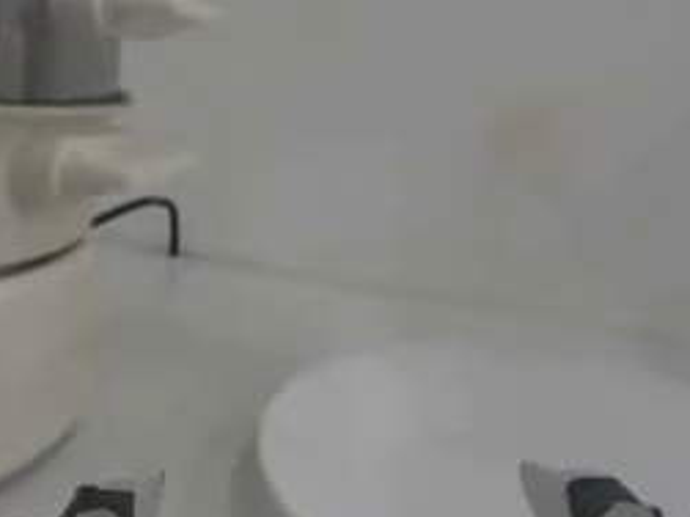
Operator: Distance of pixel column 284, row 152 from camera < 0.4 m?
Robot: No.
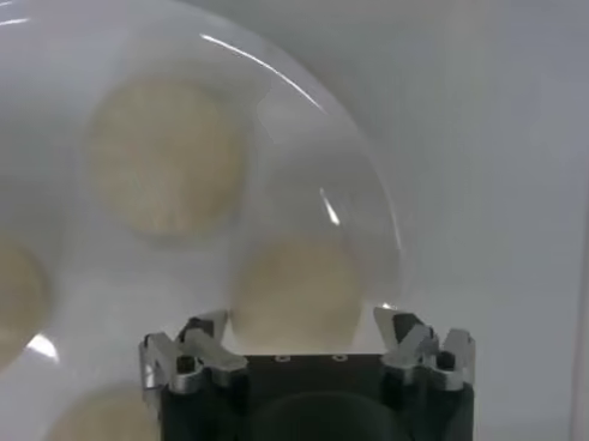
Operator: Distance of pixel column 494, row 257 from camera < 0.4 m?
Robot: Yes.
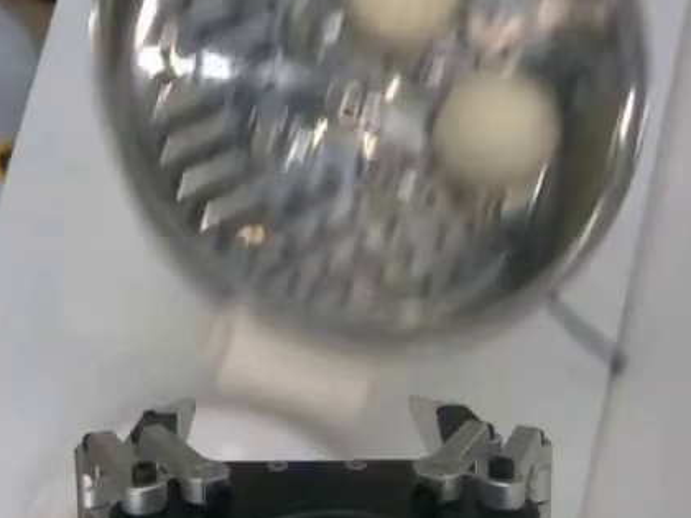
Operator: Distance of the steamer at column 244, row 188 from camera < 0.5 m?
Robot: Yes.
